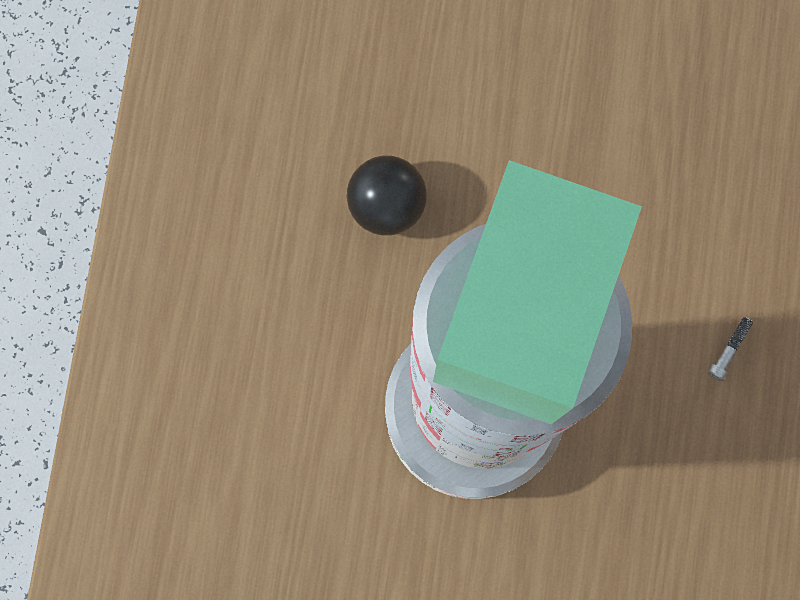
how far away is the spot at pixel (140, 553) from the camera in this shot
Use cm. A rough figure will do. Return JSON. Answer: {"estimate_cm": 69}
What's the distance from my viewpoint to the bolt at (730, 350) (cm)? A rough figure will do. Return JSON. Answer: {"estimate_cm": 70}
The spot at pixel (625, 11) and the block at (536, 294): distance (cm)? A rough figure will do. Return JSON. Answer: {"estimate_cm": 40}
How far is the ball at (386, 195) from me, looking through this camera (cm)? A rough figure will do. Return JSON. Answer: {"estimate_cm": 68}
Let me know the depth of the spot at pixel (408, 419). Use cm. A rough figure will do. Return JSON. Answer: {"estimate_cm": 66}
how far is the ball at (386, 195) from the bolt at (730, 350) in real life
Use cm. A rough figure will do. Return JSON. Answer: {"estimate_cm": 18}
